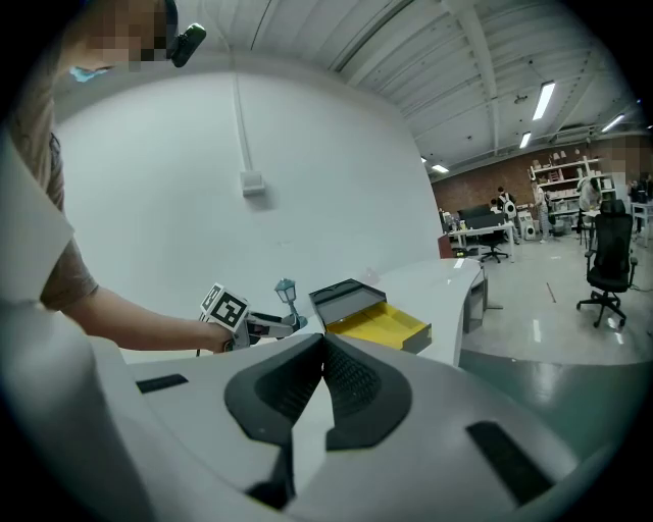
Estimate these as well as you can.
Prompt: Need to know if the surface at (300, 165) is further from the camera than the surface at (309, 384). Return a boolean.
Response: True

Prompt: Would you say the surface at (202, 238) sits under 300 mm away from the camera? Return a boolean.
Response: False

Prompt: Which is farther out, the surface at (309, 199) or the surface at (273, 283)?
Response: The surface at (309, 199).

Prompt: Would you say the surface at (337, 316) is behind the surface at (306, 349), depth-wise, from the camera's view? Return a boolean.
Response: True

